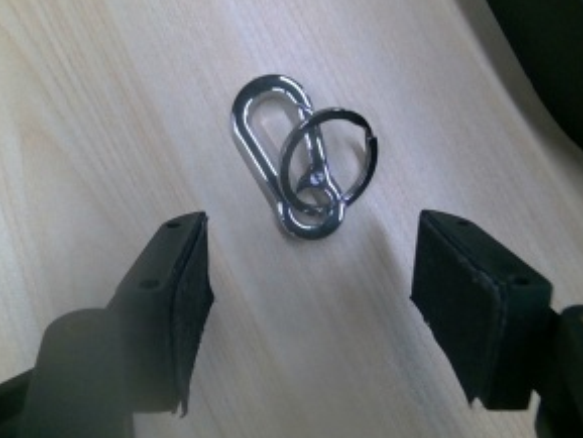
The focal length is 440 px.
**What depth does the camera see the surface at [356, 358] at? Roughly is fine.**
13 cm

**The surface at [101, 47] is how far from the camera? Roughly is fine.**
13 cm

**How far back from the lens is the surface at [11, 287]? Roughly is fine.**
12 cm

